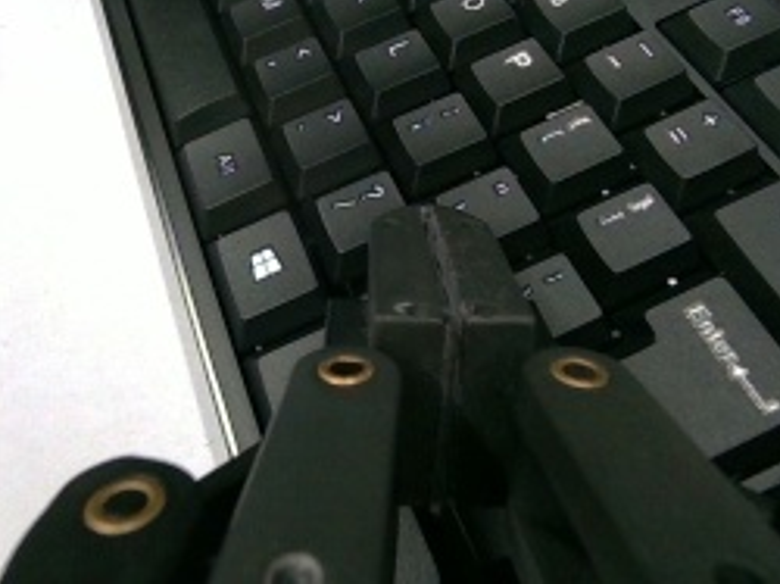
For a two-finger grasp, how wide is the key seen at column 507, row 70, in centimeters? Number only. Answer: 1.7
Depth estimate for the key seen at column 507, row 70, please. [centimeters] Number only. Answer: 13.0
